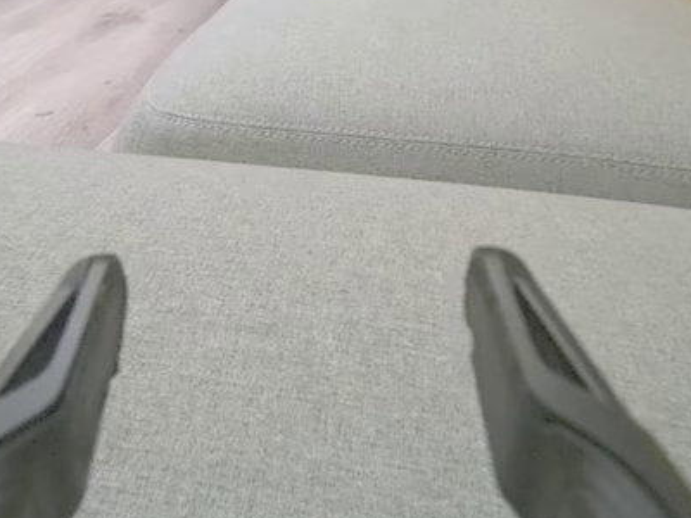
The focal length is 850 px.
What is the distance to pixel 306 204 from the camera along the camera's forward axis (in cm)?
41.3

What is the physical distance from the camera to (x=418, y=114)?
2.074ft

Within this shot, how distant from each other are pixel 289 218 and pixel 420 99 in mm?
283

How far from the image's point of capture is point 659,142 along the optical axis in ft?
2.030

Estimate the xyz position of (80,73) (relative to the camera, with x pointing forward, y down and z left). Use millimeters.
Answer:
(1680, -378, 540)

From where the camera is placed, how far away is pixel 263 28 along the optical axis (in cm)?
75.4

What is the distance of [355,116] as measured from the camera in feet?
2.076

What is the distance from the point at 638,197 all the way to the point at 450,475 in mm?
414

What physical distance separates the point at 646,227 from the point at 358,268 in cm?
16.2

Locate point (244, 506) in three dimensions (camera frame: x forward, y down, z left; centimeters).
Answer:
(23.9, 6.9, 2.8)

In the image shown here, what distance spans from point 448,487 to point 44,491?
187 millimetres

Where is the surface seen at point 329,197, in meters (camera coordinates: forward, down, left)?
(0.426, -0.031, 0.009)

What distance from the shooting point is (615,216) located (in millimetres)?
440

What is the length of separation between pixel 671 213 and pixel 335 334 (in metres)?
0.236

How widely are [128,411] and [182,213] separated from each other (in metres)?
0.144

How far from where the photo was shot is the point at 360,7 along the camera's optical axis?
798 millimetres

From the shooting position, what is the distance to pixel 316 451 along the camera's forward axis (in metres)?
0.258

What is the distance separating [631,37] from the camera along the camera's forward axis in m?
0.791
